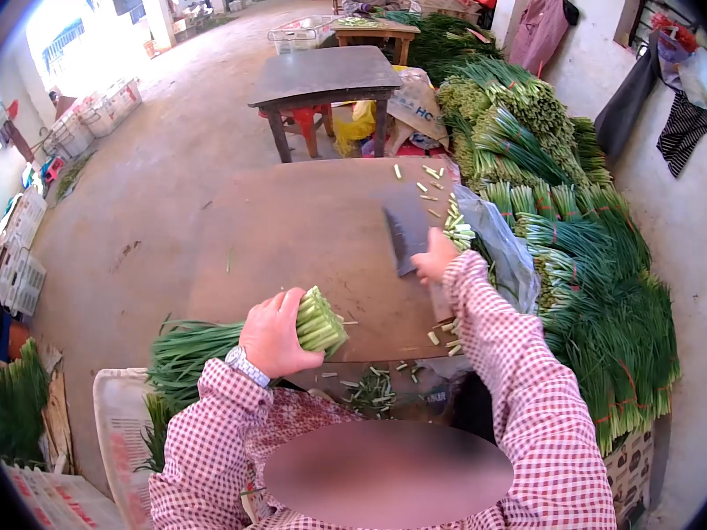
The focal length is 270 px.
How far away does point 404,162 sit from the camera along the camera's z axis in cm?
62.7

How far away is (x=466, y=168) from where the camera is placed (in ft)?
3.236

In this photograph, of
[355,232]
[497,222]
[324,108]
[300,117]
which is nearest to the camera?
[355,232]

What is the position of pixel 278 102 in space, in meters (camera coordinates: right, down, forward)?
(-0.275, -0.587, 0.828)

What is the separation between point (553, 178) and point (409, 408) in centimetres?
103.8

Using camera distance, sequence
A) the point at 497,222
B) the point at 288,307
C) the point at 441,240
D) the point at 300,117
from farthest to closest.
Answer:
the point at 300,117 > the point at 497,222 > the point at 441,240 > the point at 288,307

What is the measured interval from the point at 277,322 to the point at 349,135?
109.9 centimetres

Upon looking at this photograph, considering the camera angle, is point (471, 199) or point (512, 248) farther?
point (471, 199)

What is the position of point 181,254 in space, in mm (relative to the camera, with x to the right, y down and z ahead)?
(-720, -45, 973)

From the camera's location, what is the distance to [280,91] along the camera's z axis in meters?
0.795

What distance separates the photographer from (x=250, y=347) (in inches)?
12.10

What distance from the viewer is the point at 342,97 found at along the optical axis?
85.3 cm

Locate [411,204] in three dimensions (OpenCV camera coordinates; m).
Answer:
(0.124, -0.129, 0.564)

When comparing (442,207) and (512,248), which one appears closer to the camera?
(442,207)

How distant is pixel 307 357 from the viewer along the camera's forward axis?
33.3 cm

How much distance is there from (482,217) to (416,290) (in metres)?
0.402

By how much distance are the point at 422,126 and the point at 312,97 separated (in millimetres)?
573

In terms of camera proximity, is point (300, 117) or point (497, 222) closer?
point (497, 222)

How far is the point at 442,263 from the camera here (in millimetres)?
407

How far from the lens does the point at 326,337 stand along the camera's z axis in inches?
13.43

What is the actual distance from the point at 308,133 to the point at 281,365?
41.43 inches

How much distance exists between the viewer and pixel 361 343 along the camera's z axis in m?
0.445

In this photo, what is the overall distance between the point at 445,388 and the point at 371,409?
24.1 centimetres
